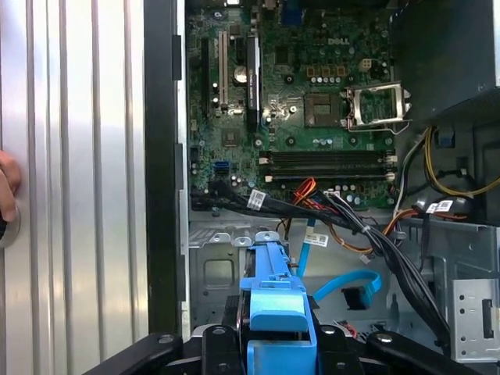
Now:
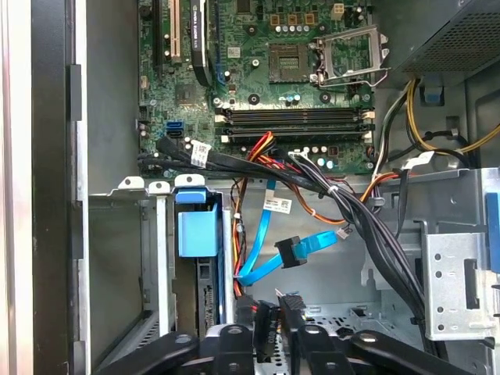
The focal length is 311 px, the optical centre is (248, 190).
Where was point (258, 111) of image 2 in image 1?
[296, 153]
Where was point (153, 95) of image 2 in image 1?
[201, 136]
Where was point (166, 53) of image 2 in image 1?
[215, 100]
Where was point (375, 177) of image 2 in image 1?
[396, 213]
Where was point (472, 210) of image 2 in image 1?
[487, 258]
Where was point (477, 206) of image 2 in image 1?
[492, 256]
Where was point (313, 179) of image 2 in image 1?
[349, 219]
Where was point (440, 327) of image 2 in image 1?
[463, 353]
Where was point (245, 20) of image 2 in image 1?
[283, 70]
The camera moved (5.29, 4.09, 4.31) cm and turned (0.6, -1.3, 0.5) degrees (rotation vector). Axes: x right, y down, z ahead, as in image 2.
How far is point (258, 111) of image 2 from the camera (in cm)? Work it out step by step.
In image 1: (296, 153)
Lens distortion: small
Corrected for the turn = (296, 153) rotated by (-0.6, 1.3, -0.5) degrees = (303, 156)
Disparity in x = 303 − 258 = 45 px
Pixels from centre = 303 − 248 = 55 px
Depth = (focal length × move right − pixels from centre × move ahead) / disparity = (311 × 5.29 − 55 × 4.31) / 45 = (1645.19 − 237.05) / 45 = 1408.14 / 45 = 31.3 cm
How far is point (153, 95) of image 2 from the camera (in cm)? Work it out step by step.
In image 1: (201, 136)
Lens distortion: small
Corrected for the turn = (201, 136) rotated by (-0.6, 1.3, -0.5) degrees = (208, 140)
Disparity in x = 208 − 153 = 55 px
Pixels from centre = 208 − 248 = -40 px
Depth = (focal length × move right − pixels from centre × move ahead) / disparity = (311 × 5.29 − (-40) × 4.31) / 55 = (1645.19 − (-172.4)) / 55 = 1817.59 / 55 = 33.0 cm
